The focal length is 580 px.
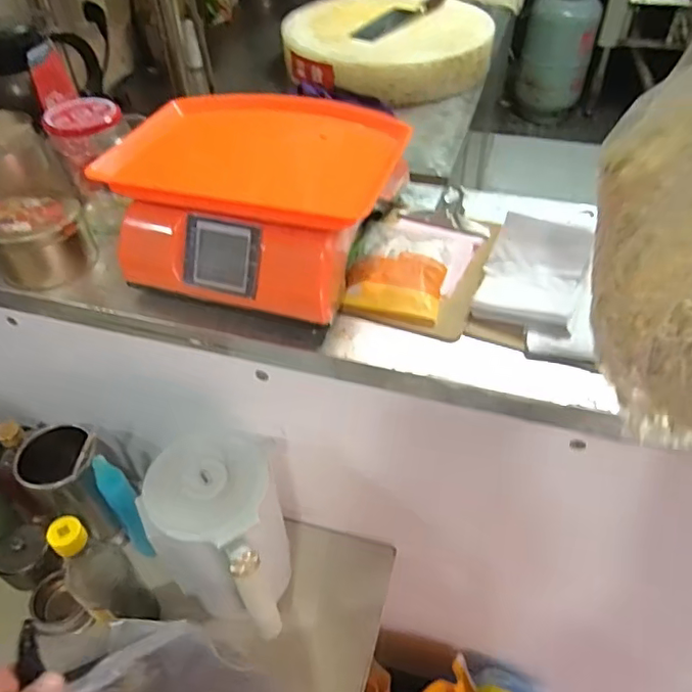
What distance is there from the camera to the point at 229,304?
56.6cm

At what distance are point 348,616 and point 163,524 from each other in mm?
302

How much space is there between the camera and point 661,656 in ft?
3.542

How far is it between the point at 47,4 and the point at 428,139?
73.9cm

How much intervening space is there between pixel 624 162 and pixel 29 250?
564 millimetres

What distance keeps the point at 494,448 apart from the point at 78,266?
19.23 inches

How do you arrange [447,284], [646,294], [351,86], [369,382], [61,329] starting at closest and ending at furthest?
[646,294]
[369,382]
[447,284]
[61,329]
[351,86]

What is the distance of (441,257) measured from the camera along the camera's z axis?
62.2cm

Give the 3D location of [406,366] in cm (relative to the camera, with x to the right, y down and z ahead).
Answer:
(5.6, 1.9, 53.2)

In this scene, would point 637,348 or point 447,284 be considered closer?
point 637,348

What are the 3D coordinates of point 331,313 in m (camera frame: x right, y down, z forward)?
(-0.014, -0.031, 0.552)

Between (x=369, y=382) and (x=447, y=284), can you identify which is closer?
(x=369, y=382)

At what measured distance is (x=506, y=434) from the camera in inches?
21.56

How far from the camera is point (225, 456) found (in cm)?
58.1

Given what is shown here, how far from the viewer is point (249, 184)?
0.568m

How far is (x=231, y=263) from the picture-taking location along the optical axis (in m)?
0.558

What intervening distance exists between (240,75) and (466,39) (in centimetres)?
85.7

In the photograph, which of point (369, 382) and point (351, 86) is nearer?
point (369, 382)

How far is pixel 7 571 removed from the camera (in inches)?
28.20

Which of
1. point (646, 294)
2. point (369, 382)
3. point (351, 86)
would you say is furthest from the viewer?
point (351, 86)

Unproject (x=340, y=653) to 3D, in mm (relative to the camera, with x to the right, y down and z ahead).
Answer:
(-6, 367, 678)

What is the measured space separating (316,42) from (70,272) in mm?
816

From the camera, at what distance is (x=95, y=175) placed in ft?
1.810
